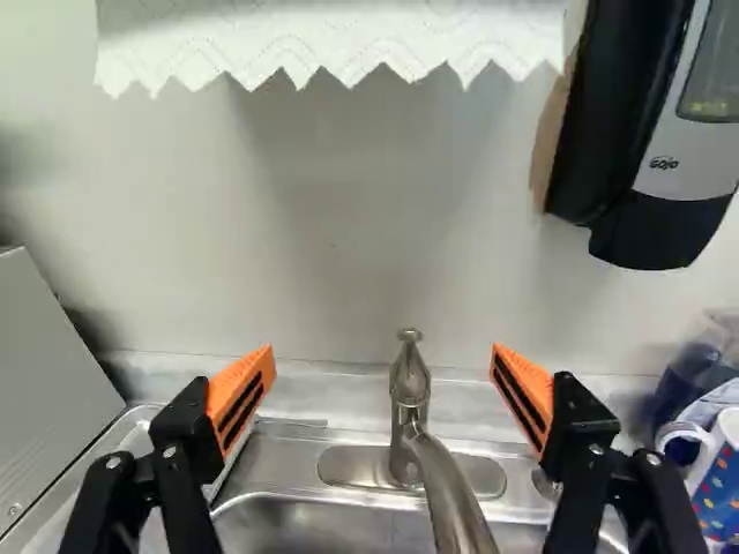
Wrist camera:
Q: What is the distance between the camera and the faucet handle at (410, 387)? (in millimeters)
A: The faucet handle at (410, 387) has a depth from the camera of 298 millimeters.
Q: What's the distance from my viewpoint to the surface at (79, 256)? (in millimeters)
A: Seen from the camera, the surface at (79, 256) lies at a depth of 405 millimeters.
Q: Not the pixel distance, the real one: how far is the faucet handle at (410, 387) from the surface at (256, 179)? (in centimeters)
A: Straight-line distance, the faucet handle at (410, 387) to the surface at (256, 179): 29.6 centimeters.
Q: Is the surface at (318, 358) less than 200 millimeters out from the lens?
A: No.
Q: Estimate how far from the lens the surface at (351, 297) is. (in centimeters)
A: From the viewpoint of this photo, the surface at (351, 297) is 38.9 centimeters away.
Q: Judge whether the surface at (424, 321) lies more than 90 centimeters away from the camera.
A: No.
